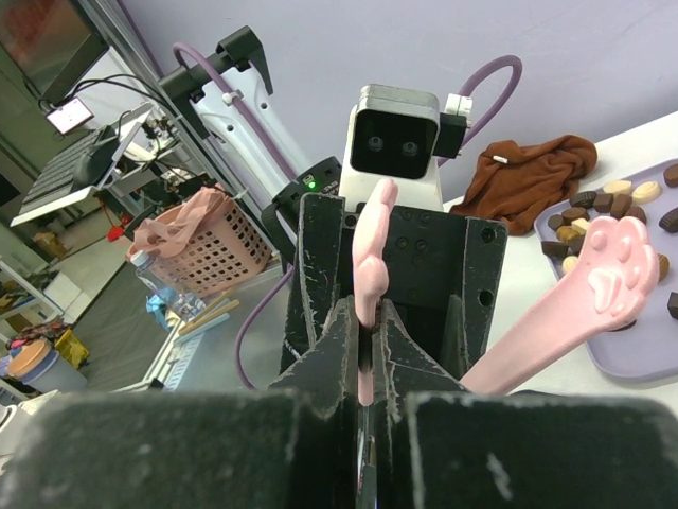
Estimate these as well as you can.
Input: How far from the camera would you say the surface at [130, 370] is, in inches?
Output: About 110.9 in
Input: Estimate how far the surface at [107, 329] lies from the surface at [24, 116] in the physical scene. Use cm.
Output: About 240.4 cm
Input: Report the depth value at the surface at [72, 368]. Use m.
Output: About 3.055 m
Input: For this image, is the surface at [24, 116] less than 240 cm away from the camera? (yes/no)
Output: No
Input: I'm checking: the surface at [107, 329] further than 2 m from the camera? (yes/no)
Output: Yes
